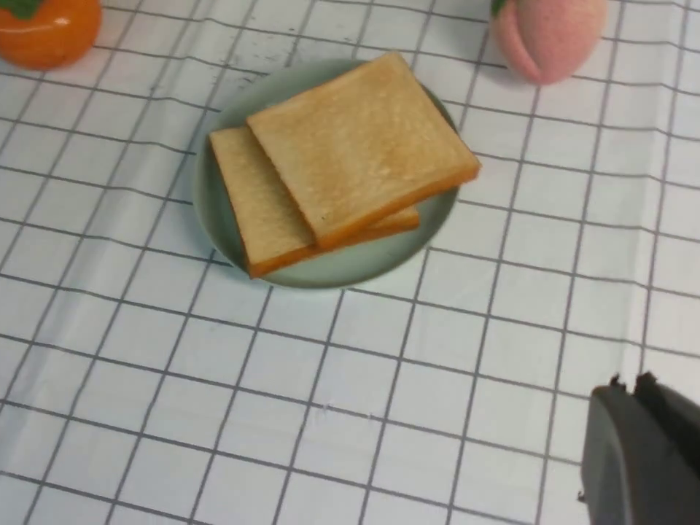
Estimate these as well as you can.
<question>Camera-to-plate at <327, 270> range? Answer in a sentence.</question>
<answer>The depth of the plate at <327, 270> is 436 mm.</answer>
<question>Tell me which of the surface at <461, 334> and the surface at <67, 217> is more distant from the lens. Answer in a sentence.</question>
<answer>Of the two, the surface at <461, 334> and the surface at <67, 217>, the farther is the surface at <67, 217>.</answer>
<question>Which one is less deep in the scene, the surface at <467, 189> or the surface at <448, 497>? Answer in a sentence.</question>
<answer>Checking the surface at <467, 189> against the surface at <448, 497>, the one with less depth is the surface at <448, 497>.</answer>
